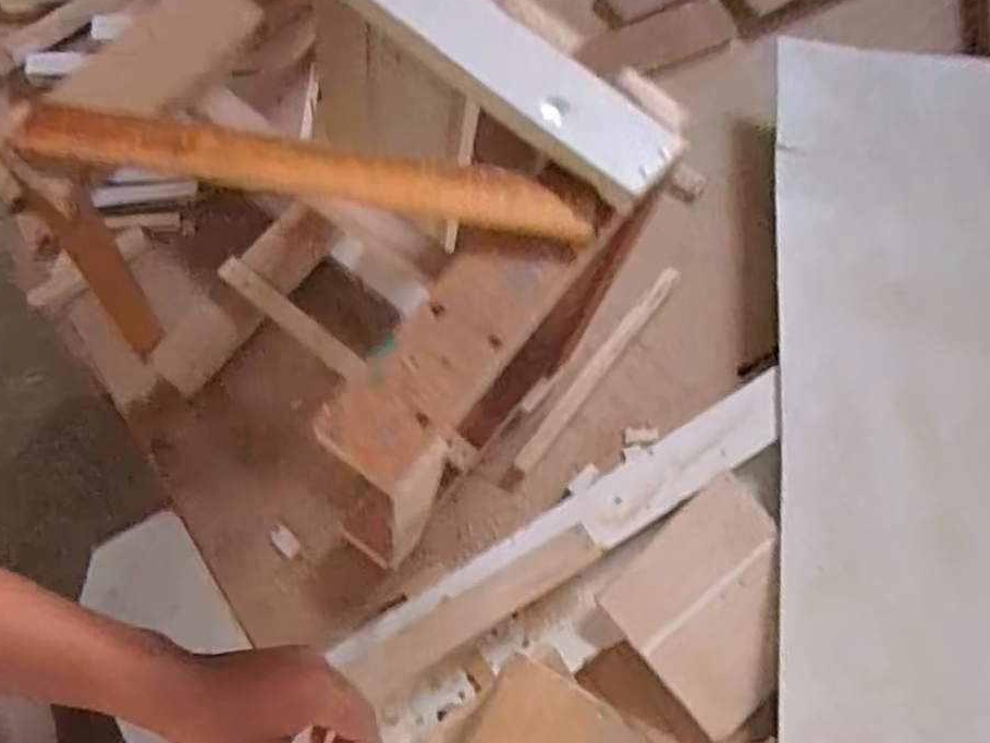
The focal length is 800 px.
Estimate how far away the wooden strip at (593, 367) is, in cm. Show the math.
Endpoints: (672, 268), (501, 483)
True size ≈ 25.3 cm
Size in pixels = √((672 - 501)² + (483 - 268)²) = 275 px
Depth = focal length · true size / size in pixels = 800 · 25.3 / 275 = 73.6 cm
